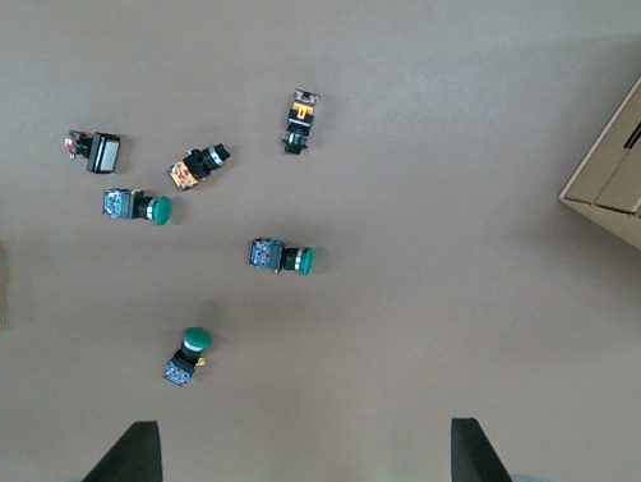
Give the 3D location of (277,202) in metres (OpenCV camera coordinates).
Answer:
(-0.056, -0.050, 0.656)

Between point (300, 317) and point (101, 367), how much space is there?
0.301 meters

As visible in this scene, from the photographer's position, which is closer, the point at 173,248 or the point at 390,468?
the point at 173,248

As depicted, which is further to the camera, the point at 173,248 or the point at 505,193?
the point at 173,248

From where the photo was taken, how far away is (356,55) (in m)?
0.615

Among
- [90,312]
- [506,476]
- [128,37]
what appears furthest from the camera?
[90,312]

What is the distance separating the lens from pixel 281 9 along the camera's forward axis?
2.002 feet

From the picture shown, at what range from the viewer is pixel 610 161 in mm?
556

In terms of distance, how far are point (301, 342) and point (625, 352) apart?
450mm

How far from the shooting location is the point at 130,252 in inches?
26.88

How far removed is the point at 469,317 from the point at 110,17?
1.988 feet

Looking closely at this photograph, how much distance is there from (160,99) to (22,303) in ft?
1.156

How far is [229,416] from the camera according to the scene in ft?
2.366

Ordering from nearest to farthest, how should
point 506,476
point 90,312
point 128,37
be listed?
point 506,476
point 128,37
point 90,312

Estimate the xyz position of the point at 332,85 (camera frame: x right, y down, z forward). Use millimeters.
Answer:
(16, -196, 623)

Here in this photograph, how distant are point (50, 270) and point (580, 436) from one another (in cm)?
78.8

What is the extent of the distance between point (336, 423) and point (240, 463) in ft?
0.521

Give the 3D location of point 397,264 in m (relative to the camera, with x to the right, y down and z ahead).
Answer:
(0.104, 0.031, 0.662)

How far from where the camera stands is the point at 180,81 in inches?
24.99

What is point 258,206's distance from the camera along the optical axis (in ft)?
2.162

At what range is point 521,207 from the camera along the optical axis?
2.089ft

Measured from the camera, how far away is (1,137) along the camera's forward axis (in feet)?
2.178

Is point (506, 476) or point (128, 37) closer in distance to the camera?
point (506, 476)
